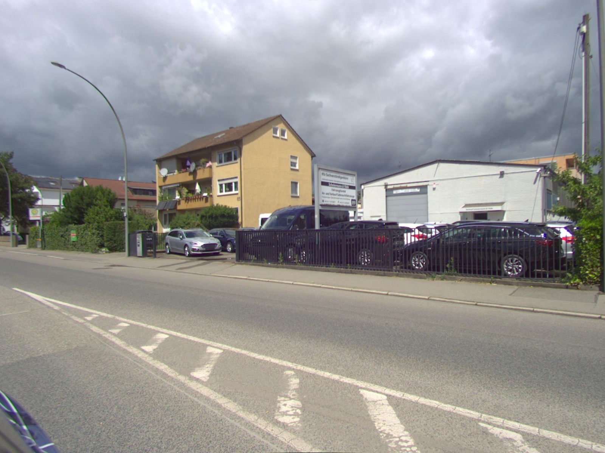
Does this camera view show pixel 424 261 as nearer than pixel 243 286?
No

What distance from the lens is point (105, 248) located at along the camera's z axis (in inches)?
1000

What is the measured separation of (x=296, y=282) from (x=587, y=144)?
8.26 metres

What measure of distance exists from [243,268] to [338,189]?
4.73m

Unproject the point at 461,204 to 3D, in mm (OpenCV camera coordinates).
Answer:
(12736, -1737, 29747)

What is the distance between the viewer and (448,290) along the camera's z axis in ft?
28.7

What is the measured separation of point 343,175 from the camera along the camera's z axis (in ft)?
49.1

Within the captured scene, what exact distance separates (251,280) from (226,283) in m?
0.96

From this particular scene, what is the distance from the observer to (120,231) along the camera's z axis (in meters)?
25.9

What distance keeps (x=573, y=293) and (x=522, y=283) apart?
1210 mm

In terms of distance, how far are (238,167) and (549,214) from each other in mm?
25686

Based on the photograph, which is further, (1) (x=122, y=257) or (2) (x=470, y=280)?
(1) (x=122, y=257)

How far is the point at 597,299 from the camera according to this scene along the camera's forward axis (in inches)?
287

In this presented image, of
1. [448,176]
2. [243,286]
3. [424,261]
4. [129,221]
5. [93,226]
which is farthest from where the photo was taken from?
[448,176]

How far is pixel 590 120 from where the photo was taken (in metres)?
9.19

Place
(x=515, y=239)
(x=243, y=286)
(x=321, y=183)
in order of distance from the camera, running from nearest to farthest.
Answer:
1. (x=515, y=239)
2. (x=243, y=286)
3. (x=321, y=183)

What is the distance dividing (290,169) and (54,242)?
21185 millimetres

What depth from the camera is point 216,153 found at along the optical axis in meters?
36.2

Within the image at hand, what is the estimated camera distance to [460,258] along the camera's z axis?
9.99m

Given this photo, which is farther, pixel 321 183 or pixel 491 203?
pixel 491 203

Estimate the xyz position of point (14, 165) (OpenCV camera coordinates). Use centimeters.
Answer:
(-4117, -858, 5548)

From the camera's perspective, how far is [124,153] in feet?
72.2

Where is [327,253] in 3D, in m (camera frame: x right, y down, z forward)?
(0.86, 0.88, 12.78)
